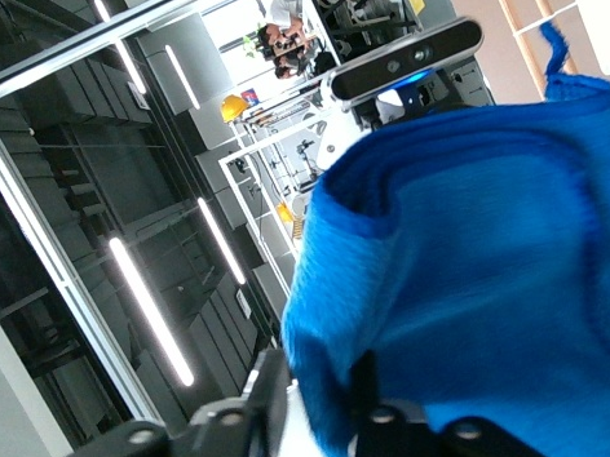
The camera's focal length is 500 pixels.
Operator: which way in the cam pic up or down so the jaws face the blue cloth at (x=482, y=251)
Robot: up
Operator: Does the end effector need a leftward or rightward shift to align with the blue cloth?
Robot: right
Operator: What is the remaining forward travel for the fingers to reach the blue cloth? Answer in centimeters.
Robot: 0.5cm
